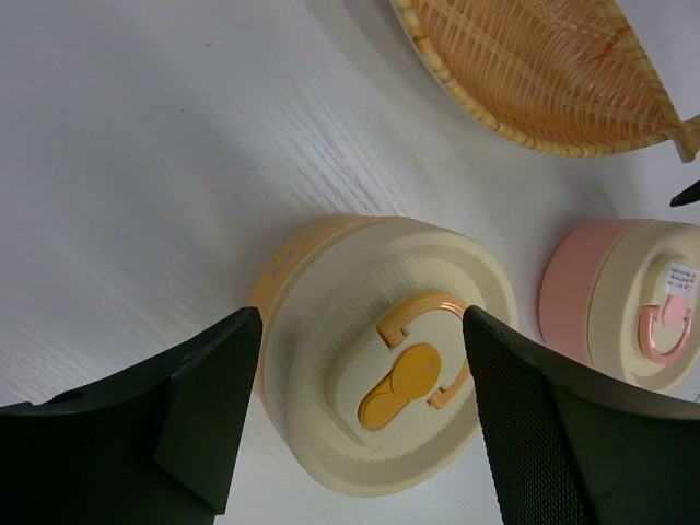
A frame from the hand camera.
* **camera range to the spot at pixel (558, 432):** 8 cm
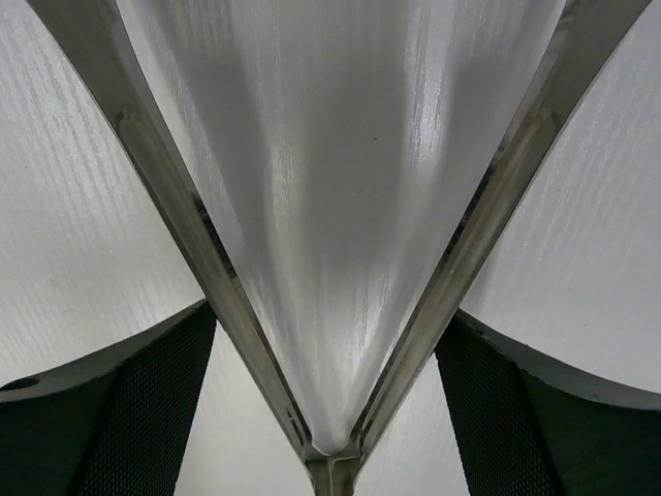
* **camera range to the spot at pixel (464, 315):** 12 cm
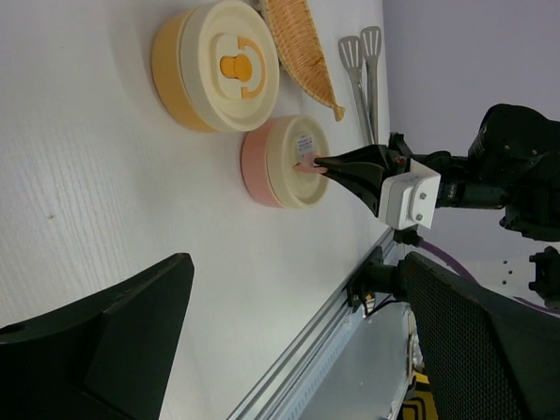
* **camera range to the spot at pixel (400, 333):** 109 cm
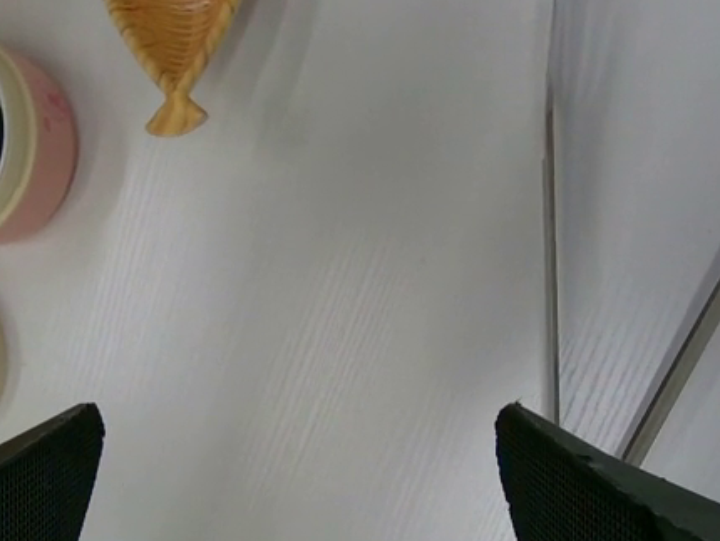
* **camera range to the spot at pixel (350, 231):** 35 cm
